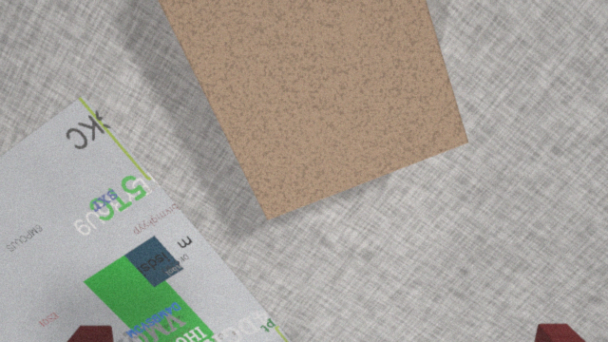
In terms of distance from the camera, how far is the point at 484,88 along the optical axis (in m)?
0.247

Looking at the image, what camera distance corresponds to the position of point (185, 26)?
17.3 centimetres

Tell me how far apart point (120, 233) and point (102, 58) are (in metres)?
0.102

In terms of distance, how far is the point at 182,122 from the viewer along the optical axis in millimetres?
250

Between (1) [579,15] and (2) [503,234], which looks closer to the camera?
(1) [579,15]

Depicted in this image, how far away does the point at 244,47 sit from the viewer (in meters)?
0.176

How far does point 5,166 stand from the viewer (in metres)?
0.258

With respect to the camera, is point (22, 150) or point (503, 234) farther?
point (503, 234)

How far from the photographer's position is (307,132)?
0.188 metres

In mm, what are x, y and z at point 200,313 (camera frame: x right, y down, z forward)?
(-66, 92, 295)

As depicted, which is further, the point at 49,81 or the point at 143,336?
the point at 143,336

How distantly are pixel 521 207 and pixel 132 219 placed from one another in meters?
0.230

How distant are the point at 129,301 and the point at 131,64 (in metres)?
0.149

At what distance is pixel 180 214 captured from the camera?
0.885 ft

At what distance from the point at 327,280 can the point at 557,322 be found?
156mm

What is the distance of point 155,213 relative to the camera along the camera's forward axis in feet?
0.883

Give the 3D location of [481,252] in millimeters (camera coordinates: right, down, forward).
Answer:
(109, 50, 282)
